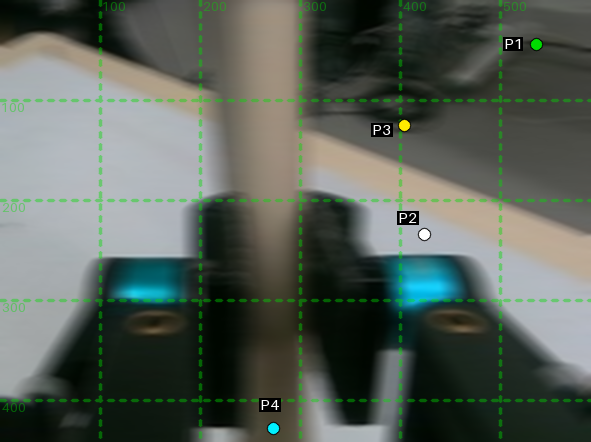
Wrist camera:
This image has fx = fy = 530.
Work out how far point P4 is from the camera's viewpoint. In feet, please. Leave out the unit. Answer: 0.4
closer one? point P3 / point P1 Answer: point P3
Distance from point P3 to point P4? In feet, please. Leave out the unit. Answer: 5.5
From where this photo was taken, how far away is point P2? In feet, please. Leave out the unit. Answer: 1.6
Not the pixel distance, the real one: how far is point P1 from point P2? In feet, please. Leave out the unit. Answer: 6.1
